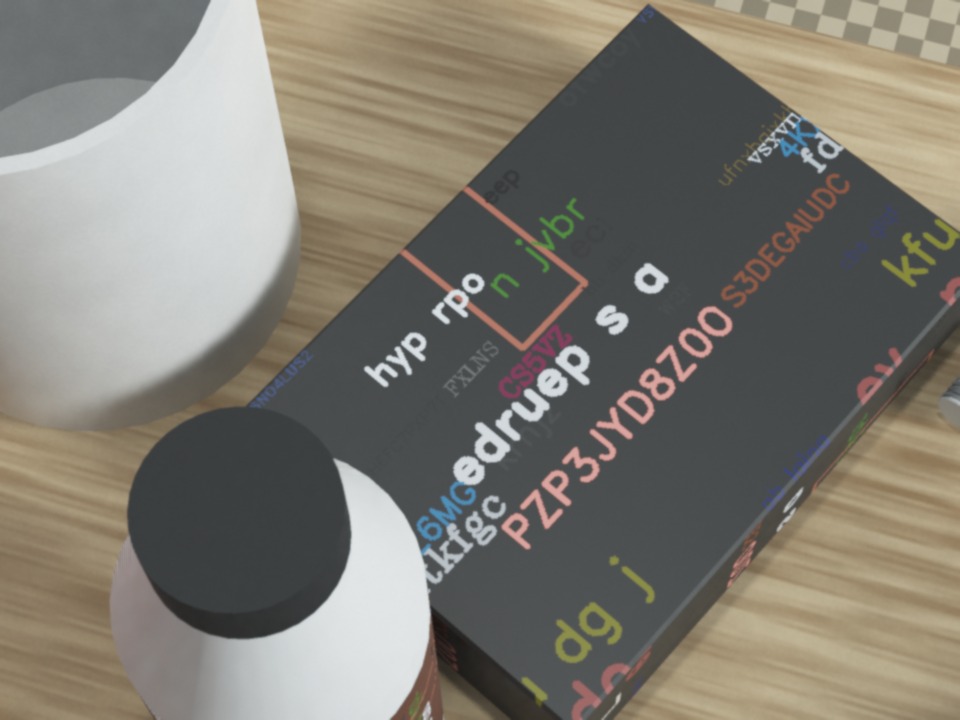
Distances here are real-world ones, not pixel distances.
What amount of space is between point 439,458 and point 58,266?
8.2 centimetres

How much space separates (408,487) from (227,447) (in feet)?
0.36

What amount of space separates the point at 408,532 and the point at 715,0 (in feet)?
3.74

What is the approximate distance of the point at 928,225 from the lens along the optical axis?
1.396 feet

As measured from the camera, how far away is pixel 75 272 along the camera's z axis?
1.239 ft

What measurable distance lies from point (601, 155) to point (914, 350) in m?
0.07

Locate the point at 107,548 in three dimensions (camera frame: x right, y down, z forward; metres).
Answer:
(-0.075, 0.038, 0.435)

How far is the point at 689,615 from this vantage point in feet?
1.34

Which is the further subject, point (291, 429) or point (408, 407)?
point (408, 407)

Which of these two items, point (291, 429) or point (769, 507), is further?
point (769, 507)

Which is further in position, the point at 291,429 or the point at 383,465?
the point at 383,465

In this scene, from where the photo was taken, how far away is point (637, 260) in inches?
16.67

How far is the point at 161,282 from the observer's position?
0.39 m

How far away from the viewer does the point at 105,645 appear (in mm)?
427

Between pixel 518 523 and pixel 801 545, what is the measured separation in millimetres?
65

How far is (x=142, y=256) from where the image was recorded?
38.2 centimetres

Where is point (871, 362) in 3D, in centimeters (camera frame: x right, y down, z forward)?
(7.6, 0.0, 41.4)

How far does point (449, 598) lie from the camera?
0.40 meters

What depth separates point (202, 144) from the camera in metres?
0.37

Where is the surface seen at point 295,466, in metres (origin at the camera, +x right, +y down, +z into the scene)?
(-0.025, 0.015, 0.297)

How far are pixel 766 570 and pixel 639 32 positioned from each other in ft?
0.37
